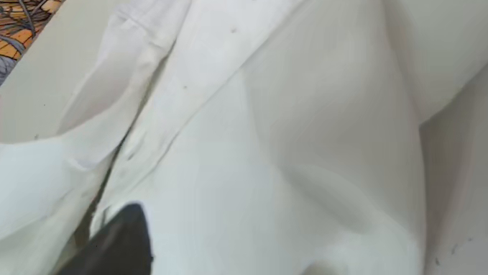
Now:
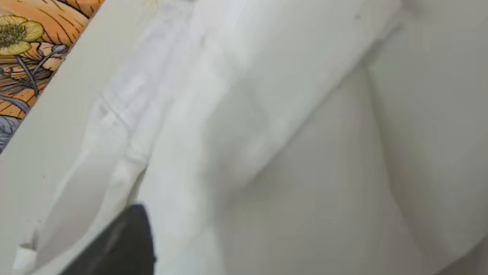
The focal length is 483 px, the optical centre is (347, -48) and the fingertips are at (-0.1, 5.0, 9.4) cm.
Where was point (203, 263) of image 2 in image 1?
[231, 105]
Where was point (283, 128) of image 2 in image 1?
out of view
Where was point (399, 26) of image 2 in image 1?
out of view
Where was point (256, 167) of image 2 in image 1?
[278, 21]
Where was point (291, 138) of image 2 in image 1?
out of view
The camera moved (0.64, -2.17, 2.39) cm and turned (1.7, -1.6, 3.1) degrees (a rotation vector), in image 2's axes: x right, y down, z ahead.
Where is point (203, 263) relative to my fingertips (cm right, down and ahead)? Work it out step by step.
In image 1: (231, 105)
Lens distortion: small
With the camera's turn undone = (231, 105) rotated by (-1.7, 1.6, -3.1) degrees = (253, 126)
Shift in y = 126 - 263 = -137 px
Pixels from centre = 126 - (-48) = 174 px
Depth = (focal length · move down - pixels from centre · move ahead) / shift = (483 · (-2.17) - 174 · 2.39) / (-137) = (-1048.11 - 415.86) / (-137) = -1463.97 / (-137) = 10.7 cm
Right of the camera ≈ -3.2 cm
Down from the camera ≈ 6.4 cm
From the fingertips = (right, down, depth) - fingertips = (-3.2, 6.4, 10.7) - (-0.1, 5.0, 9.4) = (-3.1, 1.4, 1.3) cm
Between the fingers? maybe
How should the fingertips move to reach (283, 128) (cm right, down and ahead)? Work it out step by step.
In image 1: out of view, so can't triangulate
Depth ≈ 9.7 cm
Right of the camera ≈ -1.3 cm
Down from the camera ≈ 3.3 cm
From the fingertips = (right, down, depth) - fingertips = (-1.3, 3.3, 9.7) - (-0.1, 5.0, 9.4) = (-1.2, -1.7, 0.3) cm
Between the fingers? maybe
